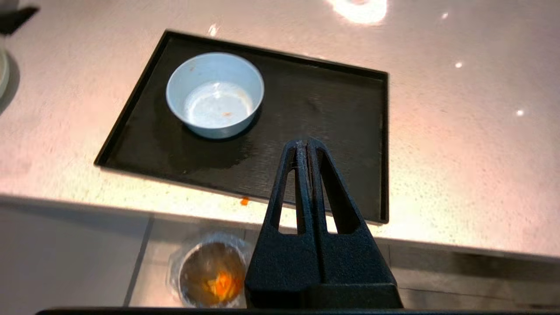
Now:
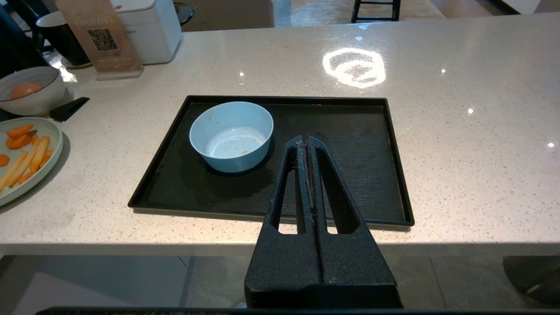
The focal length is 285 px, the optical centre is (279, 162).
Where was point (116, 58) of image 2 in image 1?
out of view
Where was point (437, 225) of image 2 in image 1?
[407, 223]
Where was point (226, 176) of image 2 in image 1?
[205, 142]
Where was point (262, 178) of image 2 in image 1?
[244, 150]
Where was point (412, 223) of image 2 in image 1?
[386, 220]
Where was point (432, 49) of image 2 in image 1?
[448, 14]
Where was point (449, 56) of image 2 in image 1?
[463, 28]
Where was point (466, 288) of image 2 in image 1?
hidden
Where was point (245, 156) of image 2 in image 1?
[229, 128]
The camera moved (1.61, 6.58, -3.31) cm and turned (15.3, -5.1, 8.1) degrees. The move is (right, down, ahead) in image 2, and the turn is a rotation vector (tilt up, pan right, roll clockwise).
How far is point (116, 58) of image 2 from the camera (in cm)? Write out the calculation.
In image 1: out of view, so can't triangulate
Depth by eye ≈ 60.6 cm
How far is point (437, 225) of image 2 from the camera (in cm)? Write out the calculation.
In image 1: (407, 223)
Lens distortion: small
Corrected for the turn = (407, 223) rotated by (-15.3, 5.1, -8.1) degrees = (467, 290)
Disparity in y = 290 − 225 = 65 px
Pixels from centre = 290 − 162 = 128 px
Depth = (focal length × move down − pixels from centre × move ahead) ÷ disparity = (285 × 6.58 − 128 × (-3.31)) ÷ 65 = (1875.3 − (-423.68)) ÷ 65 = 2298.98 ÷ 65 = 35.4 cm
